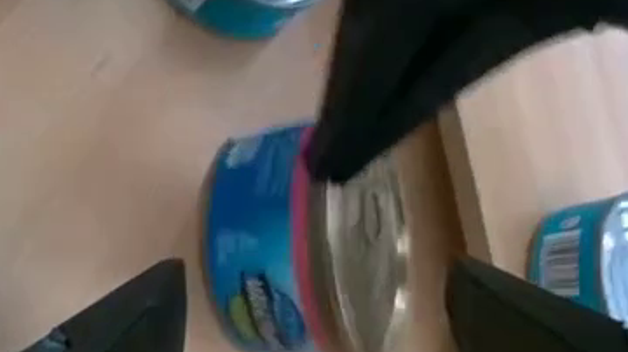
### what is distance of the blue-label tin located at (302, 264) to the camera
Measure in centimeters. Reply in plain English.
In camera coordinates, the blue-label tin located at (302, 264) has a depth of 15.2 cm.

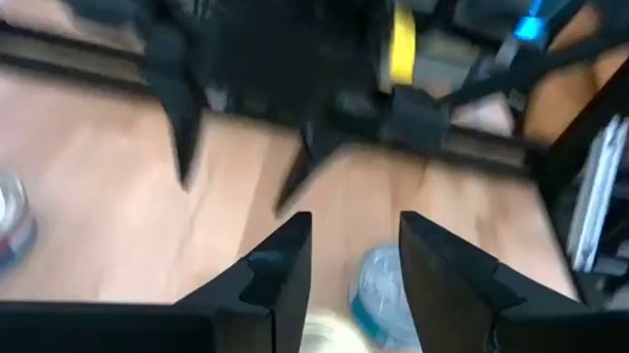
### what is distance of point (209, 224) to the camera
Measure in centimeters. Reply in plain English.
In camera coordinates, point (209, 224) has a depth of 35.7 cm.

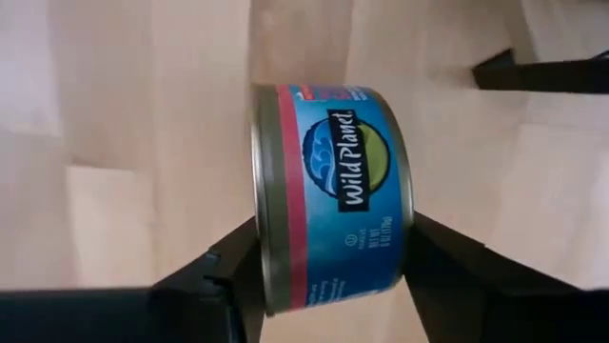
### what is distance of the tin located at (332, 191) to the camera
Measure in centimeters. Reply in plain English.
In camera coordinates, the tin located at (332, 191) has a depth of 8.0 cm.

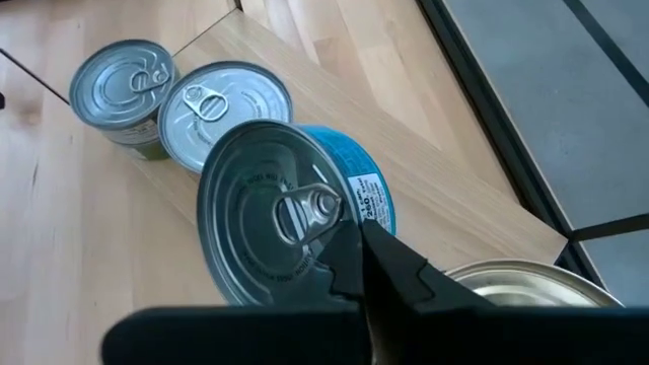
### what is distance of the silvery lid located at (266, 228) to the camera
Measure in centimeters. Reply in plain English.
In camera coordinates, the silvery lid located at (266, 228) has a depth of 13.1 cm.

